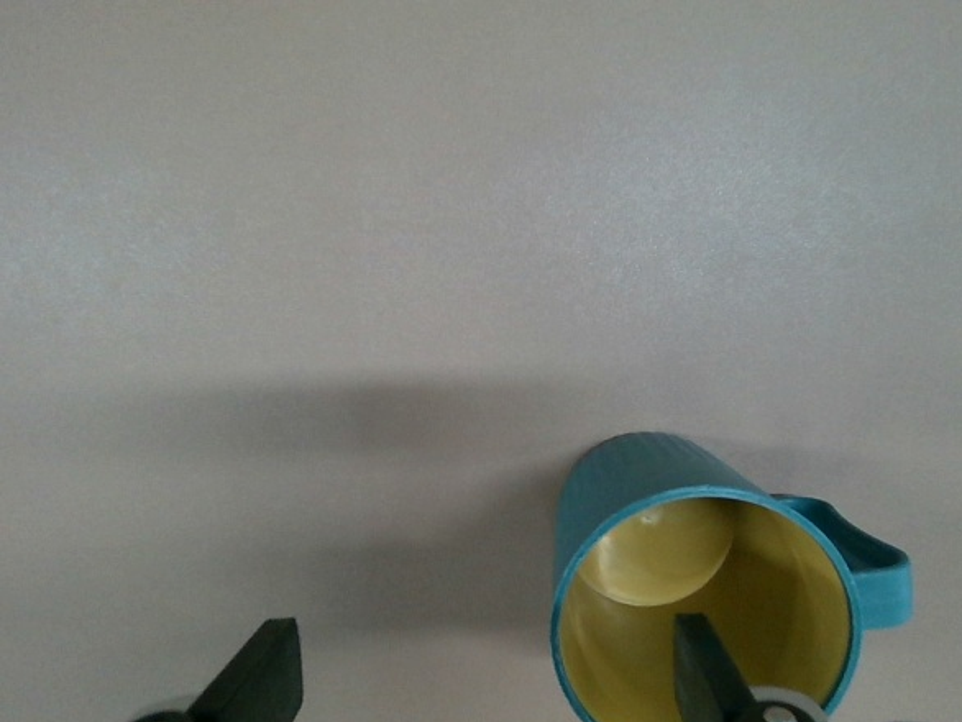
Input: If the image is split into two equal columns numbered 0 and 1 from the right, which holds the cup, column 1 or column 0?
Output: Column 0.
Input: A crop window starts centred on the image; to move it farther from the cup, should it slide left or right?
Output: Left.
